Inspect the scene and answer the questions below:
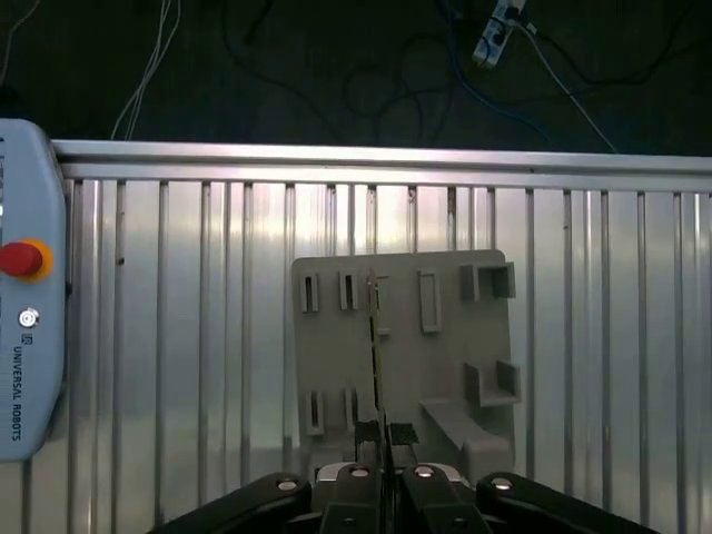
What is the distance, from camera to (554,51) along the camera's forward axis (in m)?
1.33

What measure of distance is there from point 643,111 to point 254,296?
145.9cm

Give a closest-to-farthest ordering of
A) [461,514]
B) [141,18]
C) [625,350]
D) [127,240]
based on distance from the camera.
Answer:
[461,514] < [127,240] < [625,350] < [141,18]

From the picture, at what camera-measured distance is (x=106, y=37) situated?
4.073ft

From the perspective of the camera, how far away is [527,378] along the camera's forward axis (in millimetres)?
434

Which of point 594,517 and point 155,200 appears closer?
point 594,517

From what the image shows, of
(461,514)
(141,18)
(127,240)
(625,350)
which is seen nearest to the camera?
(461,514)

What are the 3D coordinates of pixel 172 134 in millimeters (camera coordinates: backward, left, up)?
(-1235, 510, 393)

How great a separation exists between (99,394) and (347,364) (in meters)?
0.23

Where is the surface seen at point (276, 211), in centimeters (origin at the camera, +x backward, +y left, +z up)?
(-42.5, 7.5, 5.9)

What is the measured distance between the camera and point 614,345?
44.1cm

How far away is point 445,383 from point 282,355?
0.16 meters

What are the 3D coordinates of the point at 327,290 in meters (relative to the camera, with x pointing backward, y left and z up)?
(-0.415, 0.025, -0.016)

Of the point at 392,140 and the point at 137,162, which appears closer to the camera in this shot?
the point at 137,162

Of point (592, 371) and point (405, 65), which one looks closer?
point (592, 371)

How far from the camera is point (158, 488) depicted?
0.41 m

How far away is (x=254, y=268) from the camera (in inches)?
16.57

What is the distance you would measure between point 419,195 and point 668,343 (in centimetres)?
29.6

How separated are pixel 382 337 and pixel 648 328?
0.27 metres

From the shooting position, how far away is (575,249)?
1.450 feet

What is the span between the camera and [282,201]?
425 millimetres

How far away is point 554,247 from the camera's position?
0.44 meters

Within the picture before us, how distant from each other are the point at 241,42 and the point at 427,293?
115.1 centimetres
